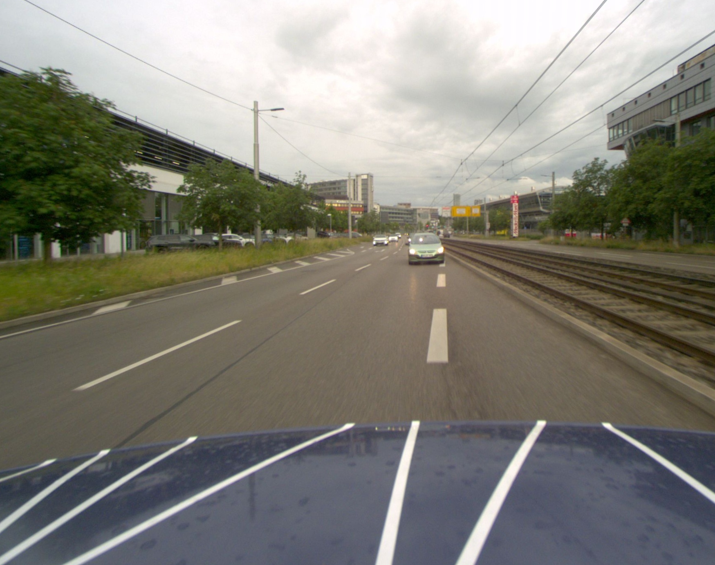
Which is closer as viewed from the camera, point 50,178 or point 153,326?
point 153,326

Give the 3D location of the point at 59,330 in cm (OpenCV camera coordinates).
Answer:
(-562, 85, 844)

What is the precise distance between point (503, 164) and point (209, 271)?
869 inches

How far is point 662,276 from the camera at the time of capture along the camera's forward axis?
1070cm

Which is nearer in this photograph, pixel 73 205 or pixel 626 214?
pixel 73 205

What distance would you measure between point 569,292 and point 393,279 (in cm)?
586

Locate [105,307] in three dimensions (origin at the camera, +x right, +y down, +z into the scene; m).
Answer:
(-6.00, 0.52, 10.41)

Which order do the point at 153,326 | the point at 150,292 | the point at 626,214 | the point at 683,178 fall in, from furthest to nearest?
the point at 626,214
the point at 683,178
the point at 150,292
the point at 153,326

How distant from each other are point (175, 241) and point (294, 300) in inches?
974

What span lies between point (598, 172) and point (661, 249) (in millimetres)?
18651

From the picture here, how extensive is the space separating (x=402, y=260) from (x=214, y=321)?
47.3 feet

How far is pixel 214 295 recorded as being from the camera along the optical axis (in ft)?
39.3

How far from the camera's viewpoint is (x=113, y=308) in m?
10.7

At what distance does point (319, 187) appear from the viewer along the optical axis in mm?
33841

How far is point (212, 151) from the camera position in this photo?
55092 millimetres

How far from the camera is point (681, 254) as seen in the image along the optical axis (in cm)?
2278

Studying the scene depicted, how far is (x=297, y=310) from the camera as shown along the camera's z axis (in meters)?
8.88

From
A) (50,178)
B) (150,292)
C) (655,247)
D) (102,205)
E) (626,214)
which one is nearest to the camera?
(150,292)

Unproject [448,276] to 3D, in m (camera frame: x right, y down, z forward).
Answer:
(3.30, -0.22, 12.95)

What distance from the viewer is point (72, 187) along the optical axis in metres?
13.2

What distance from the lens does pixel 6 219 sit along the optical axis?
1218 centimetres

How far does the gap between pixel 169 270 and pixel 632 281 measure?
15.6 meters

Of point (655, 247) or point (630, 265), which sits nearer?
point (630, 265)
